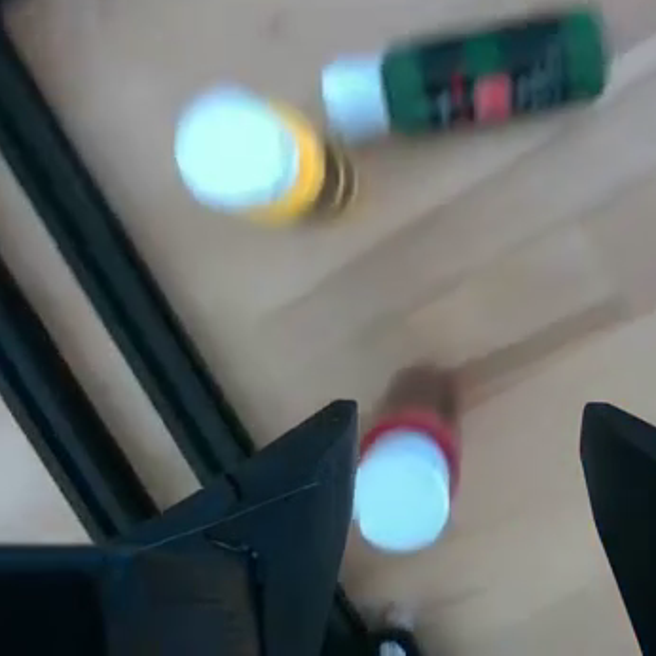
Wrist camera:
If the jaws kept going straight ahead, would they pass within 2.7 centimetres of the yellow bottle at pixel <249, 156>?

No

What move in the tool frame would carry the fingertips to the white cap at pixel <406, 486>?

Left: 1.2 centimetres, then down: 4.0 centimetres, then forward: 4.0 centimetres

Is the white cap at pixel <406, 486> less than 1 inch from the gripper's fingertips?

No

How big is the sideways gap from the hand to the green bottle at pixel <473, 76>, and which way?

Right: 1.1 centimetres

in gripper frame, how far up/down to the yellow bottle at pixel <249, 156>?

Up: 4.1 centimetres

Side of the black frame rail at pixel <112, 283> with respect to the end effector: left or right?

Left

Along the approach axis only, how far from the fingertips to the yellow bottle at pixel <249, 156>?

About 6.5 centimetres

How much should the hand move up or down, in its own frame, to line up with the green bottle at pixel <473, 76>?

Up: 6.3 centimetres

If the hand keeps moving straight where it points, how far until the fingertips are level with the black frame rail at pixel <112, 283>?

About 14.1 centimetres

